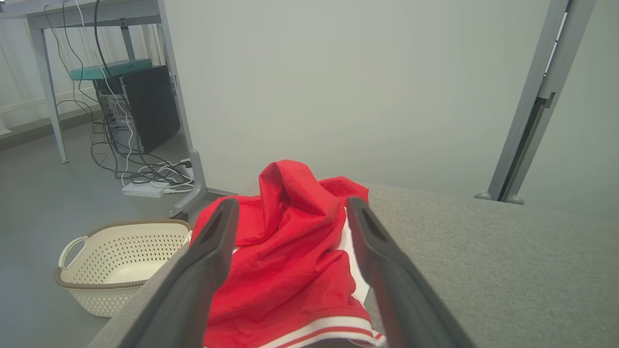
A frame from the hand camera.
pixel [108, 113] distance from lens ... 1.507 meters
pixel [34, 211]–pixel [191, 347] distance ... 1.589 meters
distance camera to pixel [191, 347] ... 0.060 meters
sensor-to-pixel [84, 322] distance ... 0.638 meters
